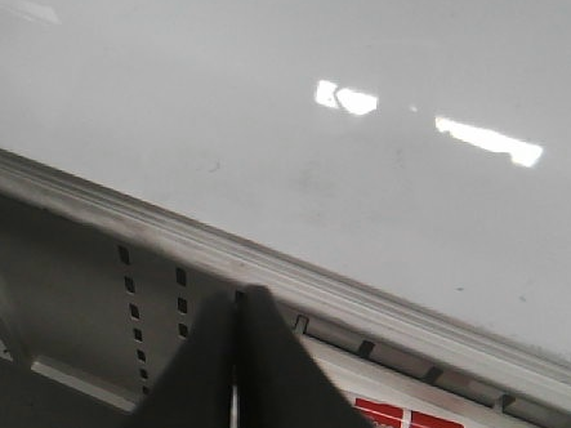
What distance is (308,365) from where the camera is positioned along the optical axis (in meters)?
0.088

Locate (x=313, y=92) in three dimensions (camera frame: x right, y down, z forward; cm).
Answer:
(1.1, -4.8, 24.4)

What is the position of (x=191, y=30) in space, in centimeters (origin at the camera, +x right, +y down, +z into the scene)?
(-3.8, -7.4, 24.7)

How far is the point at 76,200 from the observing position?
26.8 centimetres

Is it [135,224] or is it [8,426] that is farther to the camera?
[8,426]

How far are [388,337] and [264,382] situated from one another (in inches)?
6.80

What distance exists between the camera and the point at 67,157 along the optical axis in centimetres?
26.9

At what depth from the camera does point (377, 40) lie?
236mm

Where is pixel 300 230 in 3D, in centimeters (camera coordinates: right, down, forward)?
(0.6, 0.6, 25.8)

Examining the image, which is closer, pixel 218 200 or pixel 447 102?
pixel 447 102

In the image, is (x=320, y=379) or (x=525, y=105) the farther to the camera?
(x=525, y=105)

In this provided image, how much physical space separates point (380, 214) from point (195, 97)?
0.289 ft

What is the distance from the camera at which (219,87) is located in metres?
0.250

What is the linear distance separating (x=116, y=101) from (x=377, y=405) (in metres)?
0.234

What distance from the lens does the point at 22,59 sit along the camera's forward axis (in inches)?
10.32

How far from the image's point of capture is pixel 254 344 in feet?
0.305

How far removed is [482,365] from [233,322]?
0.558 feet

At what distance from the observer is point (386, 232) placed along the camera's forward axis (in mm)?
252

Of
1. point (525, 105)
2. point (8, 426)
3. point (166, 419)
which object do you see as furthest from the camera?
point (8, 426)

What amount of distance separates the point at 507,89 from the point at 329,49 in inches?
2.59

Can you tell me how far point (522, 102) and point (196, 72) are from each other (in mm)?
124

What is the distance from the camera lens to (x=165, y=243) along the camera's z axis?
0.868 ft

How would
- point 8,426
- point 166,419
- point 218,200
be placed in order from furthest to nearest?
point 8,426
point 218,200
point 166,419
